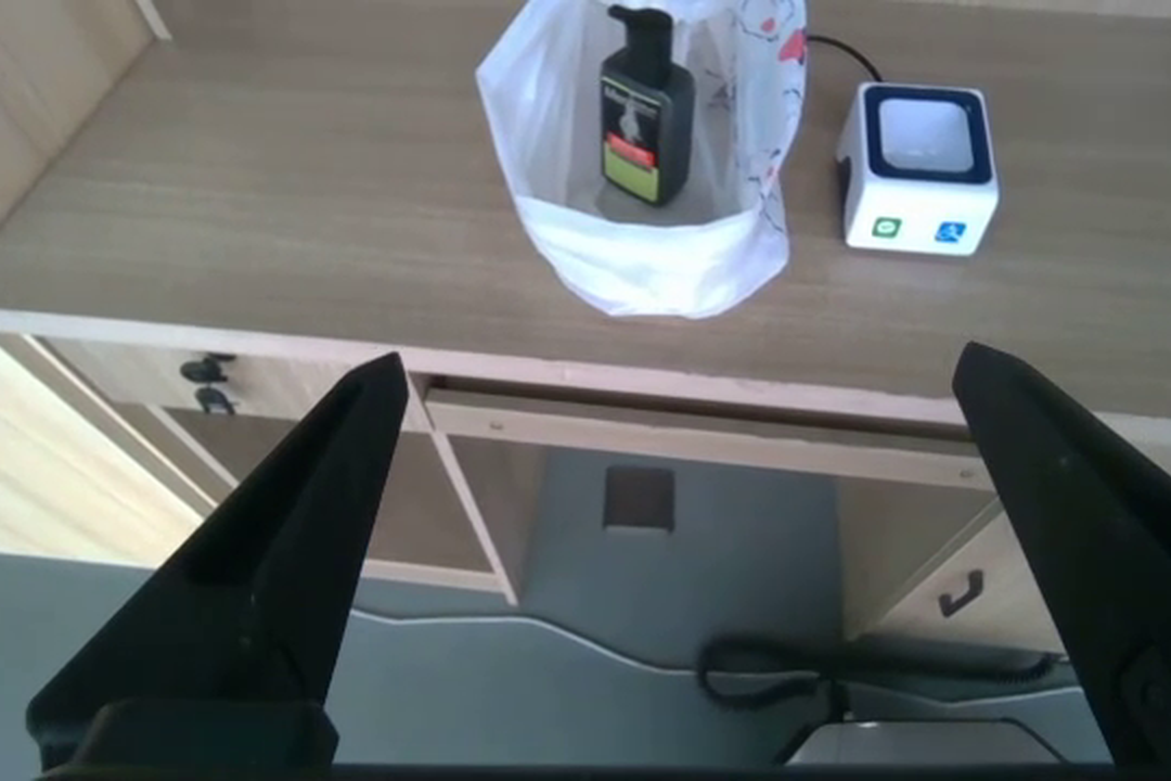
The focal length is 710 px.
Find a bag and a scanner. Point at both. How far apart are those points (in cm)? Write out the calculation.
Bag: pixel (634, 259), depth ≈ 41.8 cm
Scanner: pixel (920, 168), depth ≈ 48.6 cm
Gap across the image ≈ 21.3 cm
Depth gap = 48.6 − 41.8 = 6.8 cm
Straight-line distance = √(gap across the image² + depth gap²) = √(21.3² + 6.8²) = 22.4 cm
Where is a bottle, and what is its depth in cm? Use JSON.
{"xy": [638, 120], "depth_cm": 48.1}
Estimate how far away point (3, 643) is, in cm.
106.3
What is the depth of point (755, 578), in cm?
111.3
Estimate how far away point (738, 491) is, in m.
1.189
